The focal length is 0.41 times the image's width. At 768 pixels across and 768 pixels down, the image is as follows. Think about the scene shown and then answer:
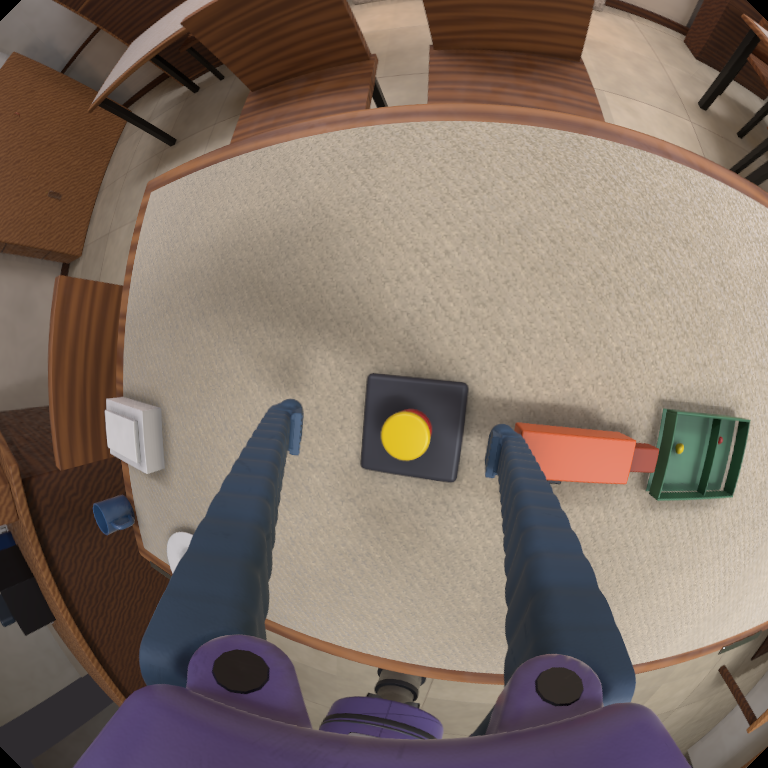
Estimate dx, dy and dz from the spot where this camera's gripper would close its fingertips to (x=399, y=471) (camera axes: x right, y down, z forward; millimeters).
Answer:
(8, 54, 69)

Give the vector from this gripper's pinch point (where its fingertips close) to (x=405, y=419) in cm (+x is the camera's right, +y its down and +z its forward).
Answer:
(1.1, -1.4, 2.3)

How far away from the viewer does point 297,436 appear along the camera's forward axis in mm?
261

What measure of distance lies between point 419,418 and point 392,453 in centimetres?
4.7

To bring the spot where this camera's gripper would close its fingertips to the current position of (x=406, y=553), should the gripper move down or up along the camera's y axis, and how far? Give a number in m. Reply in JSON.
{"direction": "down", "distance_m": 0.176}

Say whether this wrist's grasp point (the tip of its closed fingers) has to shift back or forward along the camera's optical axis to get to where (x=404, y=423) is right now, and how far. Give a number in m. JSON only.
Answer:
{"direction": "forward", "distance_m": 0.023}

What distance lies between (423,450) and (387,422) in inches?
1.85

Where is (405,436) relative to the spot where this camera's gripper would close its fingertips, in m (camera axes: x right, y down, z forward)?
(0.011, 0.004, 0.024)

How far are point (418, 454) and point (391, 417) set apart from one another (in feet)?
0.155

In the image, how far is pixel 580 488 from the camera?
0.323 meters

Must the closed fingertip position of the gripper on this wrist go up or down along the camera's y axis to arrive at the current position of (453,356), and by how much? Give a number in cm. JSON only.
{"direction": "up", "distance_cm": 8.1}

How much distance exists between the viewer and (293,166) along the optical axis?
394 mm

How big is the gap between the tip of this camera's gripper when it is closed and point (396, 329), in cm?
13.5

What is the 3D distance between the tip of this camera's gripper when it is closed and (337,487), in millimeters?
153

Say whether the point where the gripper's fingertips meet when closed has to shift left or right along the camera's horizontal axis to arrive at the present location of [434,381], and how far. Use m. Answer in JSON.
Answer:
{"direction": "right", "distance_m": 0.046}

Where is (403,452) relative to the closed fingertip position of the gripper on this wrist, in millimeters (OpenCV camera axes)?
(9, 21, 25)

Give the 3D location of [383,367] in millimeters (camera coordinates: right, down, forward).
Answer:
(-1, -20, 377)

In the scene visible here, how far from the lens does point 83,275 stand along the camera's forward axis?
1.783m

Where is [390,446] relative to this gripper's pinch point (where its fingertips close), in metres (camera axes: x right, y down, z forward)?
(-0.004, 0.015, 0.029)

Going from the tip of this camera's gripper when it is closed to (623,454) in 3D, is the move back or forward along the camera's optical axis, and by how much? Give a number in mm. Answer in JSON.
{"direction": "back", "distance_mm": 47}
